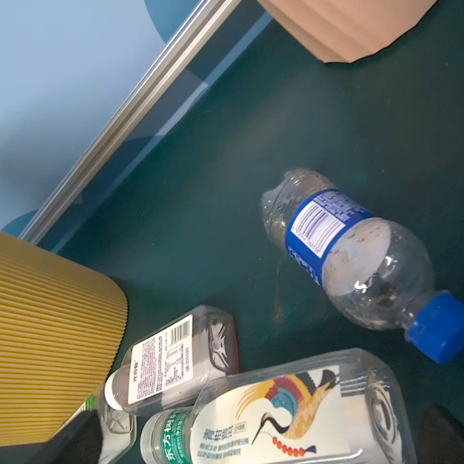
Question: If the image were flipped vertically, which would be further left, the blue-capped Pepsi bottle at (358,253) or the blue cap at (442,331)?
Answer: The blue-capped Pepsi bottle

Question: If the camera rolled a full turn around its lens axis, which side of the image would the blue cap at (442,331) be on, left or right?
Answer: Right

